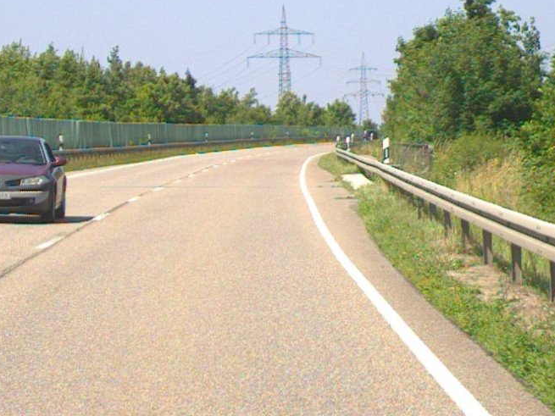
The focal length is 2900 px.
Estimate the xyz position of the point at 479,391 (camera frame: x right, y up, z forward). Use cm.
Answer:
(115, -104, 1653)

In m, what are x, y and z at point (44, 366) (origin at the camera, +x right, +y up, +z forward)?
(-1.47, -0.99, 18.28)

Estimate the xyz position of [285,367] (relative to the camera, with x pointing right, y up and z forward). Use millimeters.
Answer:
(47, -995, 18254)

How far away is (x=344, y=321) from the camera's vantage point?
22.3m

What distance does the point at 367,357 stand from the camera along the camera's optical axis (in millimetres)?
19149

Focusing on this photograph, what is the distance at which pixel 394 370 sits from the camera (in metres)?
17.9

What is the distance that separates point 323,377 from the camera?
57.5 feet

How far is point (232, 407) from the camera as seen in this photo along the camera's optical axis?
15.6 metres

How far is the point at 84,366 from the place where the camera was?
1827 centimetres

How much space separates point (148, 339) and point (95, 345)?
1.65 ft

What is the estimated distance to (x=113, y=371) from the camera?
57.8ft

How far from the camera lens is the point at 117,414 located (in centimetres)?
1515

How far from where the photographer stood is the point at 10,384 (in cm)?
1688

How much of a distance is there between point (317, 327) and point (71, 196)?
26.1 m

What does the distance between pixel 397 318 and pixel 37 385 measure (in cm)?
660
